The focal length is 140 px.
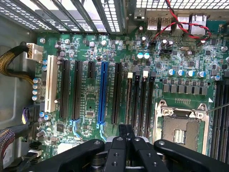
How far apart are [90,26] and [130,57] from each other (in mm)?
70

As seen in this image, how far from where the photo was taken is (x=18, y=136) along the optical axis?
0.160 metres

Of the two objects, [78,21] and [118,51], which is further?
[118,51]

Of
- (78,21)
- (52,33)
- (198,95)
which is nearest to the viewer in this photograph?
(78,21)

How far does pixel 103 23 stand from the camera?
0.564 ft

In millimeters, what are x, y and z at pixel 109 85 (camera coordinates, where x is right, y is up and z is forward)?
(-8, 1, 214)

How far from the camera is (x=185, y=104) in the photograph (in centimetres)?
20.1

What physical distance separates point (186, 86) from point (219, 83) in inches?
1.67

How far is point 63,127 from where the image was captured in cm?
22.3

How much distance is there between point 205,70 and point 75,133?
207mm

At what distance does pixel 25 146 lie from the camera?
222 millimetres

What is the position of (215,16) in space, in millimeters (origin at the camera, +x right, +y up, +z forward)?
(127, 87, 176)

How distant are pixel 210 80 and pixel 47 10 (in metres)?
0.226

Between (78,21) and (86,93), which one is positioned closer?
(78,21)

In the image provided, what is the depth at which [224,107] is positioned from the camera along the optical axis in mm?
194

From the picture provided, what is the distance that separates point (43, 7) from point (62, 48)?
0.253 ft

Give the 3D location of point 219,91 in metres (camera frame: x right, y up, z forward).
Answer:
(0.144, -0.008, 0.191)

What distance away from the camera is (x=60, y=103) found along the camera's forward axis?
214 mm

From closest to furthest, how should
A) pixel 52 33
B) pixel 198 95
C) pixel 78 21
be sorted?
pixel 78 21 < pixel 198 95 < pixel 52 33

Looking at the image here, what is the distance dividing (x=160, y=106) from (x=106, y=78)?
0.288ft

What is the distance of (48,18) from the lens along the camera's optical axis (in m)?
0.173

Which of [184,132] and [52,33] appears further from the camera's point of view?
[52,33]

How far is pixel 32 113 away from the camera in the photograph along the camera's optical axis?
0.686 ft
